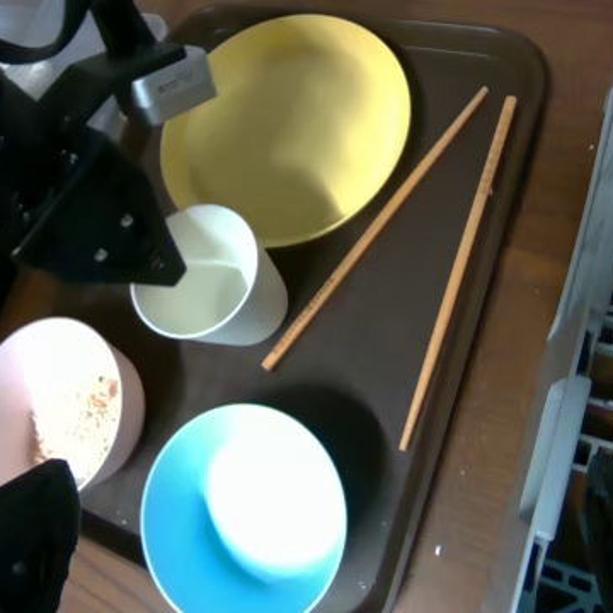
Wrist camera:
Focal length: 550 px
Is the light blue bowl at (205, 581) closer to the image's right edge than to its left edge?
no
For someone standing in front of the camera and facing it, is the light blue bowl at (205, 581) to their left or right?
right
